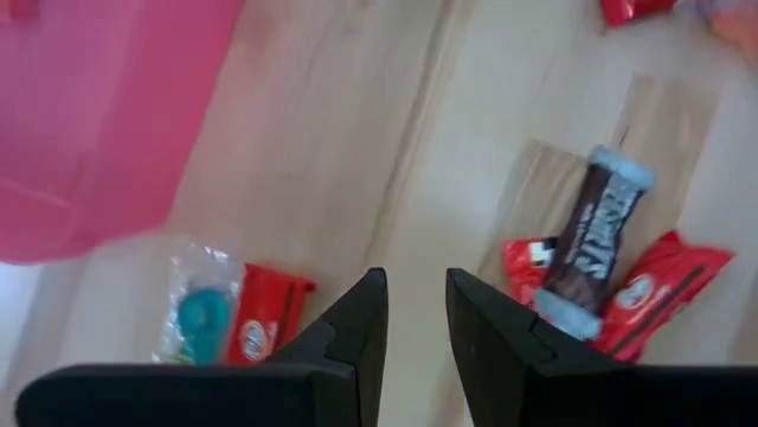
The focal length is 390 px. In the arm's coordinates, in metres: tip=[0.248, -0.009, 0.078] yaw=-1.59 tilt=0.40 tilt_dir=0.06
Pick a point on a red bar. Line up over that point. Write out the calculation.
Red bar: at (263, 323)
Spot straight below the gripper: (408, 262)
Offset right in the picture ≈ -0.073 m
Offset up in the picture ≈ -0.029 m
Picture right, in the arm's axes = (cos(yaw), sin(yaw)) = (cos(-1.59), sin(-1.59)) = (-0.019, -1.000)
Picture up, in the arm's axes = (-sin(yaw), cos(yaw)) = (1.000, -0.019)
Move = offset right × picture right + offset up × picture up = -0.073 × (-0.019, -1.000) + (-0.029) × (1.000, -0.019) = (-0.028, 0.074) m
Goal = tip + move = (0.248, -0.009) + (-0.028, 0.074) = (0.220, 0.065) m
Distance to move = √((-0.028)² + 0.074²) = 0.079 m
Already lined up (within 0.02 m)? 0.079 ≥ 0.02, so no
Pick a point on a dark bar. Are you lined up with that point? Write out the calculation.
Dark bar: at (598, 231)
Spot straight below the gripper: (408, 262)
Offset right in the picture ≈ 0.089 m
Offset up in the picture ≈ 0.015 m
Picture right, in the arm's axes = (cos(yaw), sin(yaw)) = (cos(-1.59), sin(-1.59)) = (-0.019, -1.000)
Picture up, in the arm's axes = (-sin(yaw), cos(yaw)) = (1.000, -0.019)
Move = offset right × picture right + offset up × picture up = 0.089 × (-0.019, -1.000) + 0.015 × (1.000, -0.019) = (0.013, -0.089) m
Goal = tip + move = (0.248, -0.009) + (0.013, -0.089) = (0.261, -0.098) m
Distance to move = √(0.013² + (-0.089)²) = 0.090 m
Lined up (within 0.02 m)? 0.090 ≥ 0.02, so no
